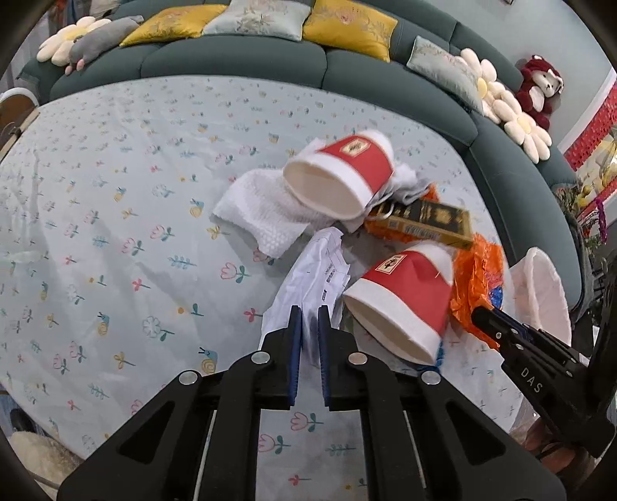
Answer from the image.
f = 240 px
pixel (196, 101) or pixel (211, 167) farther away:
Pixel (196, 101).
pixel (262, 92) distance to camera:
0.33 m.
nearer to lens (pixel (291, 258) / pixel (299, 86)):
Pixel (291, 258).
pixel (397, 439) distance from lens:
0.04 m.
pixel (177, 364) depth estimate:
0.14 m.
pixel (262, 92) → pixel (291, 258) length:
0.31 m.
